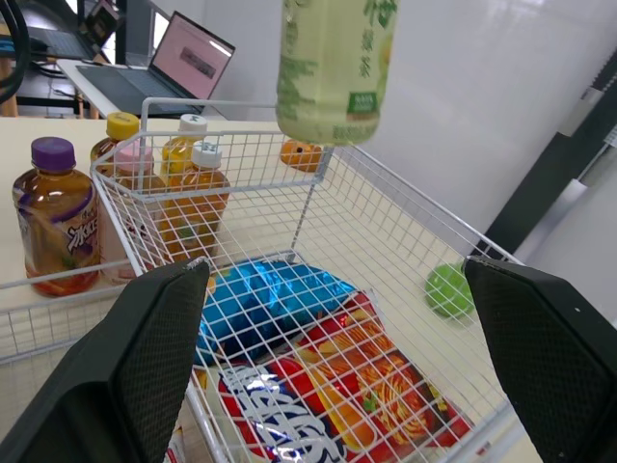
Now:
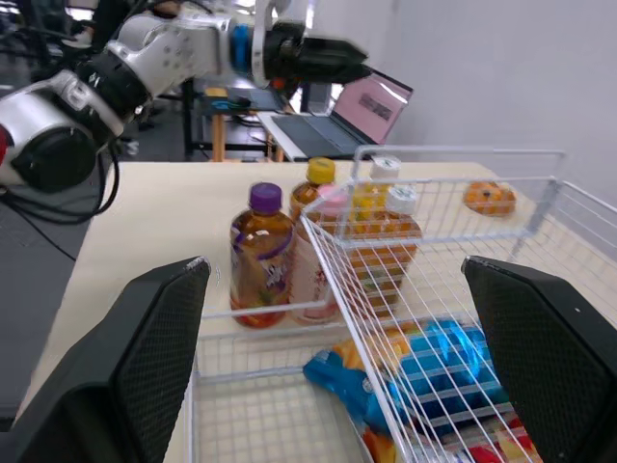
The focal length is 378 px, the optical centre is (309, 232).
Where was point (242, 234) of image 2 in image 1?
[28, 196]
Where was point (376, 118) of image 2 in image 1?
[200, 75]
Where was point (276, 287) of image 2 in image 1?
[81, 251]
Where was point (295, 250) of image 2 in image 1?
[99, 209]
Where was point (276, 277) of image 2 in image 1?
[78, 239]
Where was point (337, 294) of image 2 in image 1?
[127, 245]
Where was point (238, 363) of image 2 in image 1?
[43, 336]
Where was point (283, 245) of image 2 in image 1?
[83, 205]
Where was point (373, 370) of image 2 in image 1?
hidden
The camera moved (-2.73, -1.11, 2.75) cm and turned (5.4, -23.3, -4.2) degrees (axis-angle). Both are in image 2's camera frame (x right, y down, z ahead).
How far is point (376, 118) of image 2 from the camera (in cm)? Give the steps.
Match in image 1: (200, 75)
Lens distortion: small
Corrected for the turn = (200, 75) rotated by (-5.4, 23.3, 4.2) degrees = (368, 117)
Disparity in x = 368 − 376 = -8 px, too small to triangulate
Estimated depth ≈ 115.8 cm
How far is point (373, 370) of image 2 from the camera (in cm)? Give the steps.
Match in image 1: hidden, so can't triangulate
Estimated depth ≈ 16.1 cm
